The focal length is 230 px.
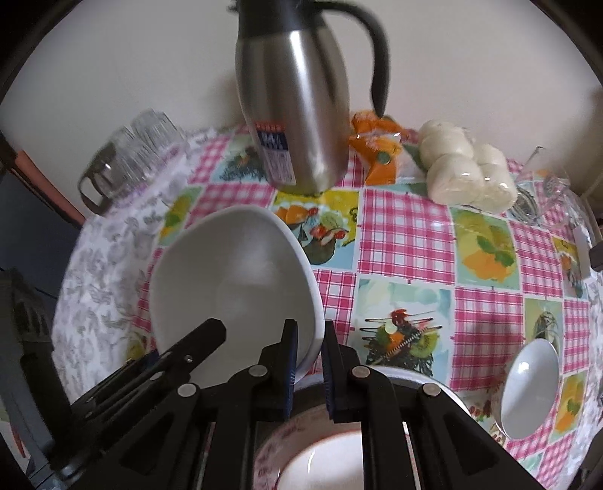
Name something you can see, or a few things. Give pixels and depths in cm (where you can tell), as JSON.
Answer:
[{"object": "pink checked oilcloth table", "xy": [410, 234], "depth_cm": 26.1}, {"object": "plain white ceramic bowl", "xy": [234, 286], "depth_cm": 16.8}, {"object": "metal-rimmed dish", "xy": [323, 463], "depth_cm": 15.5}, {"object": "black handle", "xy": [380, 60]}]

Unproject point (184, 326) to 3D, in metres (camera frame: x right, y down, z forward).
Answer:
(-0.086, 0.044, 0.145)

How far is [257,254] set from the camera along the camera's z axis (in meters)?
0.159

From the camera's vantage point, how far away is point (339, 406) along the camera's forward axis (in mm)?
66

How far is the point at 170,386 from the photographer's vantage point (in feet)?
0.254

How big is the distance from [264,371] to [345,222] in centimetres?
23.3

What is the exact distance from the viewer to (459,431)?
44 mm

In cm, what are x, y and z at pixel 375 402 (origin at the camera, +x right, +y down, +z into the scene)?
(2.2, 4.2, 6.1)

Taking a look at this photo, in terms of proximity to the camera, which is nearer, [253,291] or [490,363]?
[253,291]

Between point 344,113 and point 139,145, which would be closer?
point 344,113

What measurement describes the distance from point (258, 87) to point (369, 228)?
0.204m

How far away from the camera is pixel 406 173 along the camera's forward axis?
272 mm

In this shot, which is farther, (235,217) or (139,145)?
(139,145)

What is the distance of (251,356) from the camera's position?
0.153m

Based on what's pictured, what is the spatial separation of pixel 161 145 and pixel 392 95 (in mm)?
448

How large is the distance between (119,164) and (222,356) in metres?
0.432

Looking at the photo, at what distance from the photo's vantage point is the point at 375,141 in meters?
0.276

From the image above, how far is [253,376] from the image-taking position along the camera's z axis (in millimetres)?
75
